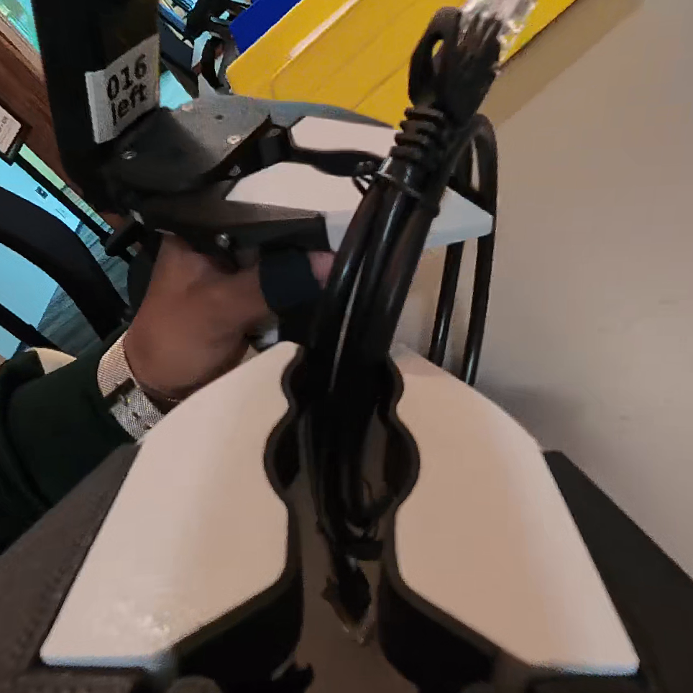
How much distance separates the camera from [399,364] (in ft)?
0.390

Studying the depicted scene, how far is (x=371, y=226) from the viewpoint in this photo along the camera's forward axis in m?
0.122

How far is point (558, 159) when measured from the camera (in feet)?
1.053

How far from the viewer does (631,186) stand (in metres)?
0.271

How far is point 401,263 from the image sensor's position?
0.120 meters

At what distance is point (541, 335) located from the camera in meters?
0.240
